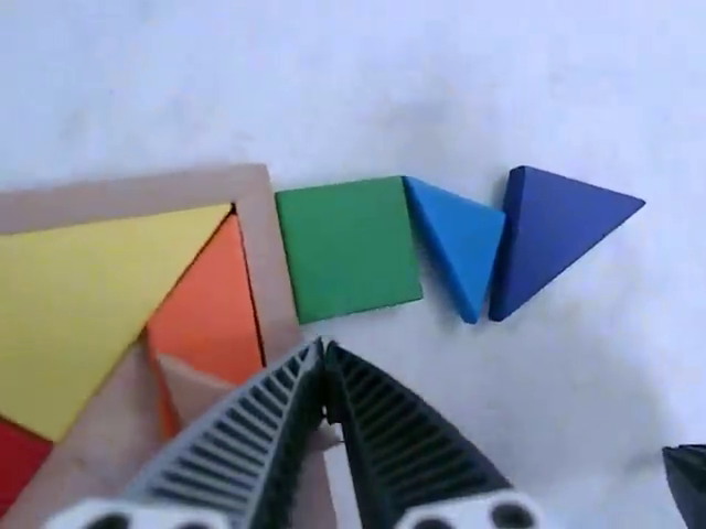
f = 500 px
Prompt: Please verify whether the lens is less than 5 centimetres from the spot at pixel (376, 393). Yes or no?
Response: no

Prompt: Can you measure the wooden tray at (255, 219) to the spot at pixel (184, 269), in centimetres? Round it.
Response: 2 centimetres

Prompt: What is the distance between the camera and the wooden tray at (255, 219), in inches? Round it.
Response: 5 inches

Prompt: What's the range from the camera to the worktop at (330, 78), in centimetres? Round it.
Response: 13 centimetres

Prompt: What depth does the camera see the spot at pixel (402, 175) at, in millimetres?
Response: 134 millimetres

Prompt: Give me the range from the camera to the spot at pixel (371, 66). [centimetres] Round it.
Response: 14 centimetres

